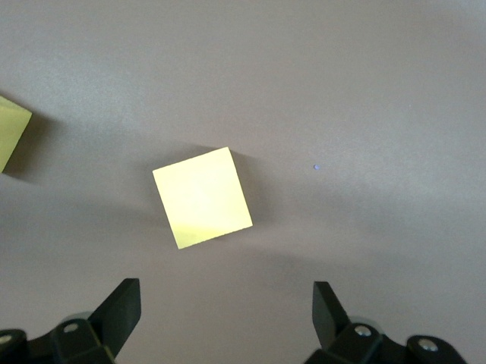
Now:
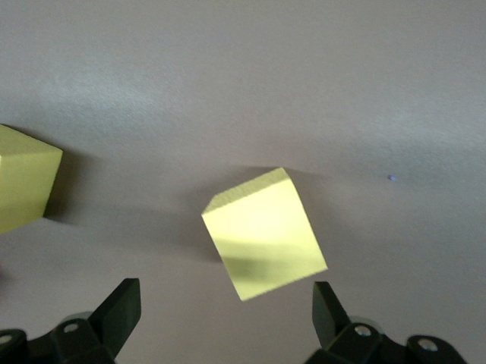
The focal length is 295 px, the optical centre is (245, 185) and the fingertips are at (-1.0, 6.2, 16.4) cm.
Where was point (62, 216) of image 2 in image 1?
[22, 174]
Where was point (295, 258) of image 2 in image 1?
[228, 216]
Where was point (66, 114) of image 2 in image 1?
[39, 81]
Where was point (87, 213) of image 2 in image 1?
[48, 173]
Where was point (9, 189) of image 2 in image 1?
out of view
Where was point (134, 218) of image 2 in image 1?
[92, 180]
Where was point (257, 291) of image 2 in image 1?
[193, 241]
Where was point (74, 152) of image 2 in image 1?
[43, 115]
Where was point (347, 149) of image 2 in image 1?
[281, 139]
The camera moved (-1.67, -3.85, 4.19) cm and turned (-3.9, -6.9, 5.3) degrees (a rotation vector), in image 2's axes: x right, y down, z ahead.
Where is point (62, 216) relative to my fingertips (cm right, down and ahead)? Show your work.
In image 1: (22, 174)
Lens distortion: small
Corrected for the turn = (22, 174) rotated by (3.9, 6.9, -5.3) degrees = (72, 173)
Parallax in y = 173 - 216 = -43 px
Pixels from centre = 173 - 185 = -12 px
Depth = (focal length · move down - pixels from centre · move ahead) / parallax = (295 · (-3.85) - (-12) · 4.19) / (-43) = (-1135.75 - (-50.28)) / (-43) = -1085.47 / (-43) = 25.2 cm
Right of the camera = (x - centre x) · depth / focal length = (62 - 245) · 25.2 / 295 = -15.6 cm
Down from the camera = (y - centre y) · depth / focal length = (216 - 185) · 25.2 / 295 = 2.6 cm
From the fingertips = (right, down, depth) - fingertips = (-15.6, 2.6, 25.2) - (-1.0, 6.2, 16.4) = (-14.6, -3.6, 8.8) cm
Would the fingertips close on that exact spot? no
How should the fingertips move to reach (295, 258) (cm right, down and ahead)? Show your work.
In image 1: (228, 216)
Lens distortion: small
Corrected for the turn = (228, 216) rotated by (3.9, 6.9, -5.3) degrees = (266, 196)
Parallax in y = 196 - 258 = -62 px
Pixels from centre = 196 - 185 = 11 px
Depth = (focal length · move down - pixels from centre · move ahead) / parallax = (295 · (-3.85) - 11 · 4.19) / (-62) = (-1135.75 - 46.09) / (-62) = -1181.84 / (-62) = 19.1 cm
Right of the camera = (x - centre x) · depth / focal length = (295 - 245) · 19.1 / 295 = 3.2 cm
Down from the camera = (y - centre y) · depth / focal length = (258 - 185) · 19.1 / 295 = 4.7 cm
From the fingertips = (right, down, depth) - fingertips = (3.2, 4.7, 19.1) - (-1.0, 6.2, 16.4) = (4.2, -1.5, 2.7) cm
Would the fingertips close on that exact spot? no
